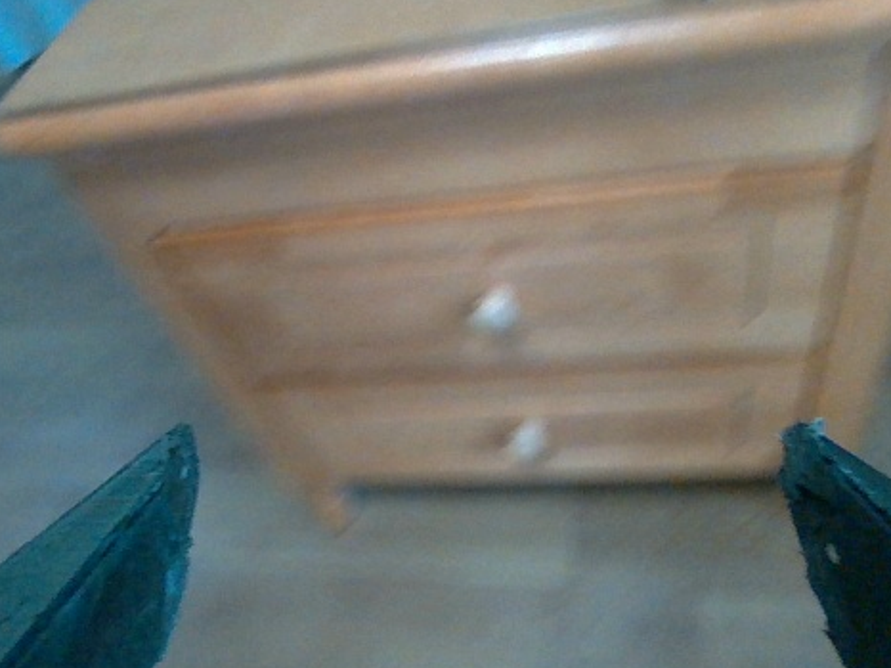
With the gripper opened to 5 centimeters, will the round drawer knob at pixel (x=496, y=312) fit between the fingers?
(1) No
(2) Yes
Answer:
2
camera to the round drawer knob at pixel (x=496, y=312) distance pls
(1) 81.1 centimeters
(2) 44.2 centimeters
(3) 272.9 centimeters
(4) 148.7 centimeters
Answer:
2
